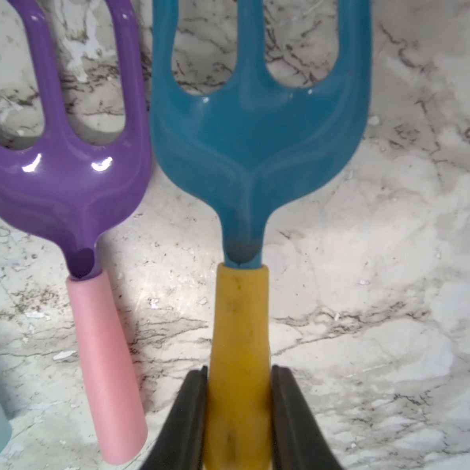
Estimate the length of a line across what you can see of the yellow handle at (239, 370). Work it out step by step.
Physical size ≈ 1.7 cm
Edge pixels: (209, 369), (269, 371)
Size in pixels = √((269 − 209)² + (371 − 369)²) = 60 px
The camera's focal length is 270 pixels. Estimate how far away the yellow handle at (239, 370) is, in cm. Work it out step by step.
Distance = focal length × physical size / size in pixels = 270 × 1.7 / 60 = 7.7 cm
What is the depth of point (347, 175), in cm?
13.4
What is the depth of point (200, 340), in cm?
15.5
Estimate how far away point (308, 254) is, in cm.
14.6
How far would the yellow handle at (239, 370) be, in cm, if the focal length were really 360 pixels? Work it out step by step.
Distance = focal length × physical size / size in pixels = 360 × 1.7 / 60 = 10.2 cm
